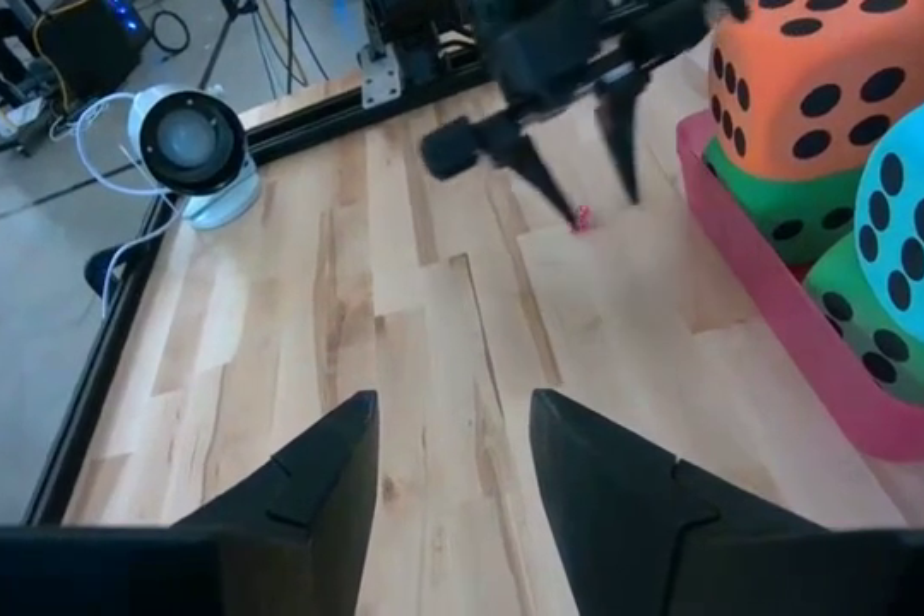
Describe the move, relative to the hand, that would put the fingertips at the teal die located at (902, 242). In inches, please. right 7 in / up 0 in / forward 5 in
How far apart are the jaw tips and the orange-red die located at (825, 67)? In inches, please. approximately 11 in
What's the straight-line gap from fingertip to the green die located at (906, 365)? In inches, please. approximately 10 in
